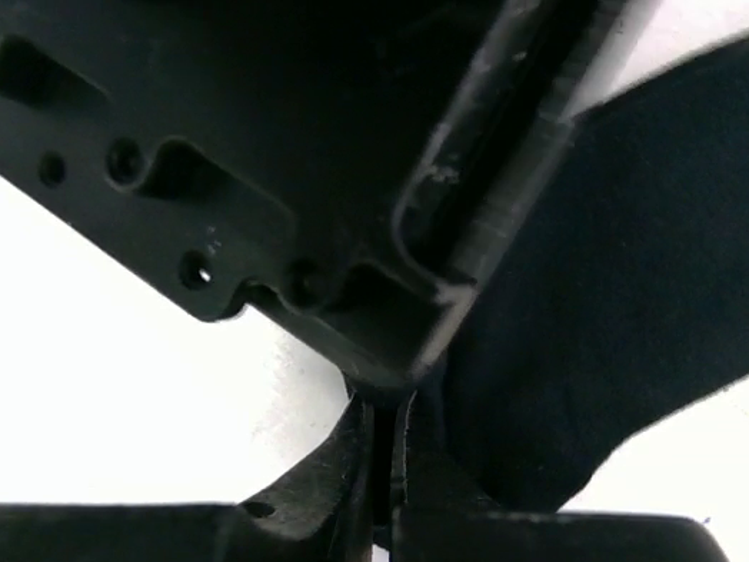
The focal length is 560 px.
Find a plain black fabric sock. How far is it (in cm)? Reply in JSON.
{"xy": [685, 255], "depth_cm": 15.6}
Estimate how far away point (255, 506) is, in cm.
7.5
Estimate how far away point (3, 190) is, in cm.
14.6
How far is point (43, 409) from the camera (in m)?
0.152
